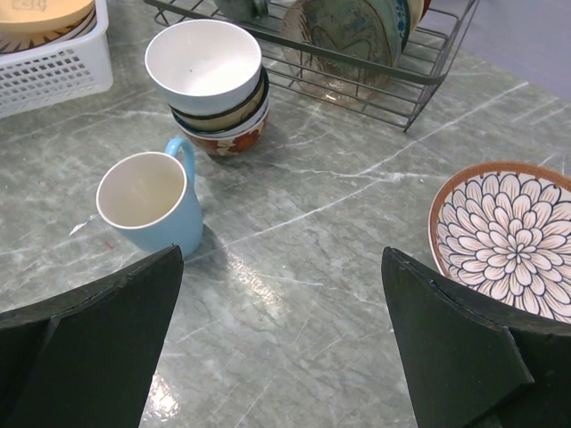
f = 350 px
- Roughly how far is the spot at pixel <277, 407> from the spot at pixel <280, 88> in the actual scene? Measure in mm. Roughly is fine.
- Close to 412 mm.
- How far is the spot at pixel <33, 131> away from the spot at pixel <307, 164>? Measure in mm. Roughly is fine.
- Around 391 mm, point to point.
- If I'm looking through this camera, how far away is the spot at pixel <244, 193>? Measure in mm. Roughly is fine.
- Roughly 432 mm from the viewpoint.
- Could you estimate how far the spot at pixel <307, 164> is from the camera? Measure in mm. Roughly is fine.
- I'd say 450 mm.
